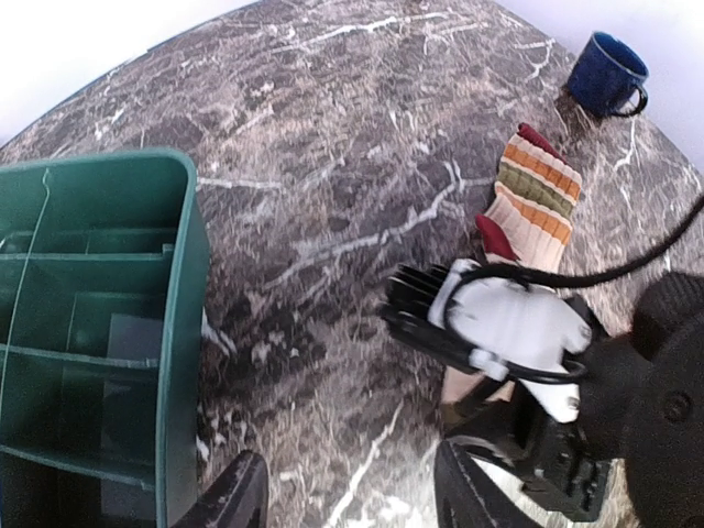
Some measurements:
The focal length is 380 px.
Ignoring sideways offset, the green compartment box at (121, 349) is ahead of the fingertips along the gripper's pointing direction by 123 millimeters.
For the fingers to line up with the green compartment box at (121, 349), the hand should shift 159 millimeters to the left.
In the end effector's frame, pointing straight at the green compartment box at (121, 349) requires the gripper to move down.
